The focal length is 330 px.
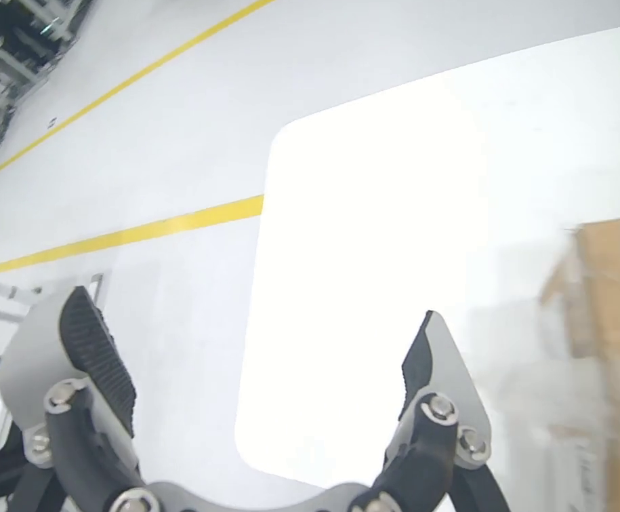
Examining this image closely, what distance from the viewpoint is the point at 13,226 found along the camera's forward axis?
2487mm

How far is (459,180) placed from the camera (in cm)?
46.2

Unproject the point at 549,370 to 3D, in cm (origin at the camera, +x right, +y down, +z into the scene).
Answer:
(24.4, 11.6, 34.3)

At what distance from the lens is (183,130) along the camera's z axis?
188.2 centimetres

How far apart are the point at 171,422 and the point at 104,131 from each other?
223.5 centimetres

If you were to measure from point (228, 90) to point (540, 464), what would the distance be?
2.011m

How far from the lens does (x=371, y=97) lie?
574 mm

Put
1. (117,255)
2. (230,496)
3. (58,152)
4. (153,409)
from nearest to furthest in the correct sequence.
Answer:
(230,496), (153,409), (117,255), (58,152)

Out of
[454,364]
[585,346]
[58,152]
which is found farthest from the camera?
[58,152]

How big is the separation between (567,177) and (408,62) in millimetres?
1196

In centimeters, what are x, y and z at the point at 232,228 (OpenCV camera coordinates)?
(-34.2, -12.4, 142.8)

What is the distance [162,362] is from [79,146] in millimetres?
2153

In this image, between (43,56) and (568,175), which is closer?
(568,175)

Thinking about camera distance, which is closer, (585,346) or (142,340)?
(585,346)

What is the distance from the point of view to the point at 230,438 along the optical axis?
3.400 feet

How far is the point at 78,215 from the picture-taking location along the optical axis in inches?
80.43

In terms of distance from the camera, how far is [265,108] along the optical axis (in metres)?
1.647

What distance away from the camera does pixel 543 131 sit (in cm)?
44.5

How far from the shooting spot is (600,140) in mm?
416

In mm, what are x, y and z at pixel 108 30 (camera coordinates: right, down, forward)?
(-1984, -2271, 3119)

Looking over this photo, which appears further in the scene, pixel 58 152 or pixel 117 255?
pixel 58 152

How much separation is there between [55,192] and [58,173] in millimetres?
214

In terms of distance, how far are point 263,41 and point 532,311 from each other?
201.0 cm
